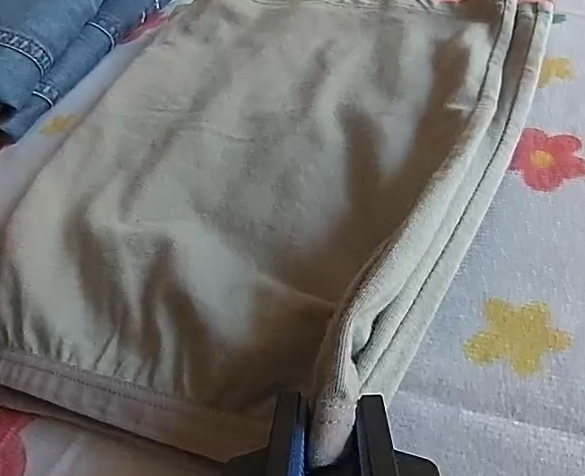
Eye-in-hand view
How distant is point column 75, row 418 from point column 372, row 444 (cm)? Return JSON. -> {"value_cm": 10.5}
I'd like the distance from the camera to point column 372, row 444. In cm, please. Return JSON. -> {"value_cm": 9.4}
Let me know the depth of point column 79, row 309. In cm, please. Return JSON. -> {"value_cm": 17.6}
